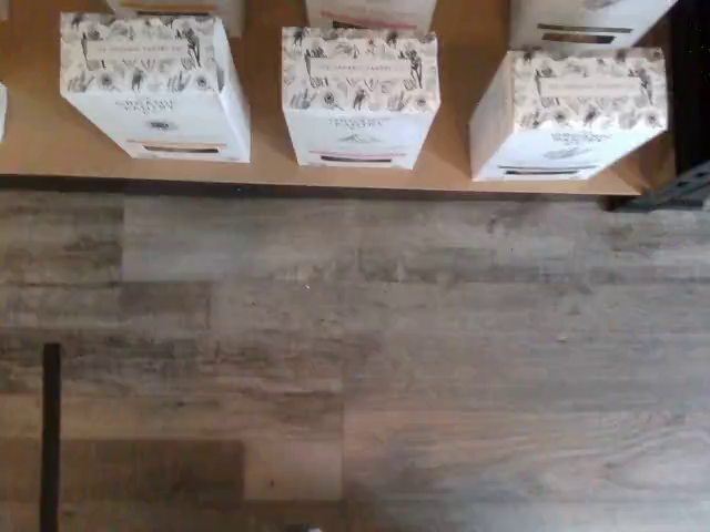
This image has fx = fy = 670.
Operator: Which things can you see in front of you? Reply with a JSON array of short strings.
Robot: ["white boxes with patterned tops", "brown shelf", "dark metal shelf frame", "wood-look plank floor", "black strip on the floor"]
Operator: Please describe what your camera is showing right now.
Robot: White boxes with black-and-white illustrated tops stand on a brown shelf along the top of the view, above a grey-brown wood-look floor with a black strip at the lower left.
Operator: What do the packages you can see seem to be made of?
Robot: Cardboard or stiff paper
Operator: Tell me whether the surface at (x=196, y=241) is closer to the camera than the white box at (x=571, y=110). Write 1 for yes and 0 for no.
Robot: 0
